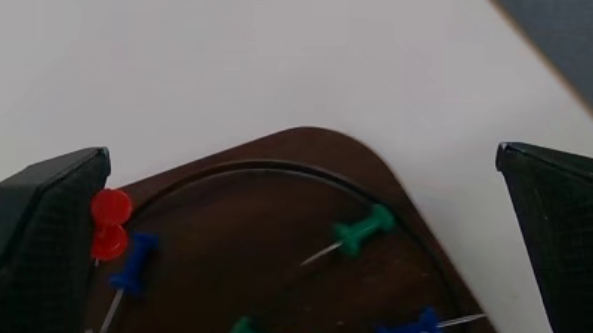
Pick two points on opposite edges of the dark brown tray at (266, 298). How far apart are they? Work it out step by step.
Physical span ≈ 11.9 cm
Opposite edges: (126, 298), (472, 298)
Span in the image = 472 − 126 = 346 px
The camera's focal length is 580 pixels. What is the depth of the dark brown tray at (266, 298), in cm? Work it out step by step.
Distance = focal length × physical span / span in the image = 580 × 11.9 / 346 = 19.9 cm
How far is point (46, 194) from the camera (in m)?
0.075
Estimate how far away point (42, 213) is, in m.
0.073
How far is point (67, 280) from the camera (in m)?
0.081
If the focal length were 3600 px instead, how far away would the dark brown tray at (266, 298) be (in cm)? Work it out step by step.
Distance = focal length × physical span / span in the image = 3600 × 11.9 / 346 = 123.8 cm
